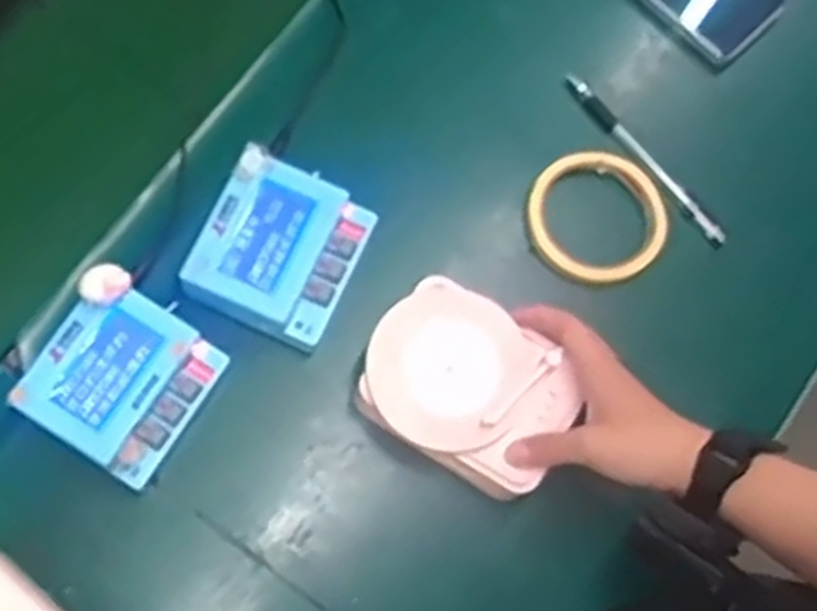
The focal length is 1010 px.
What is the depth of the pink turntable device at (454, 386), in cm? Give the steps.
Edges: (382, 316), (565, 430)
Actual span ≈ 13.6 cm
Span in the image = √((565 - 382)² + (430 - 316)²) = 216 px
Distance = focal length · actual span / span in the image = 1010 · 13.6 / 216 = 63.6 cm
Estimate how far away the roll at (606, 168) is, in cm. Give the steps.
Edges: (525, 217), (669, 217)
Actual span ≈ 10.1 cm
Span in the image = 669 - 525 = 144 px
Distance = focal length · actual span / span in the image = 1010 · 10.1 / 144 = 70.8 cm
